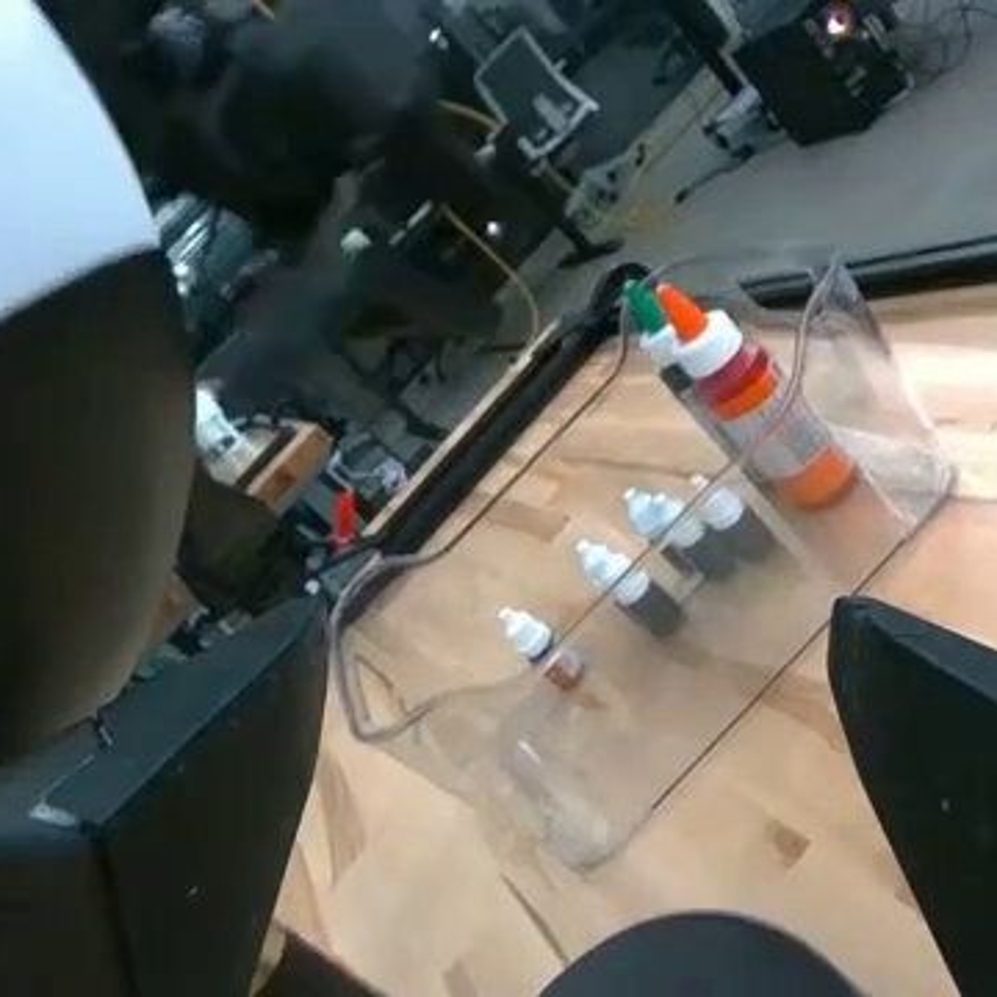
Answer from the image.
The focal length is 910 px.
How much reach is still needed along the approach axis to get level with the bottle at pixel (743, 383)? 0.275 meters
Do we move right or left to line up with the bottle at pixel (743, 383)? right
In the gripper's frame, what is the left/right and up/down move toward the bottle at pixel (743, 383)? right by 0.084 meters / down by 0.034 meters
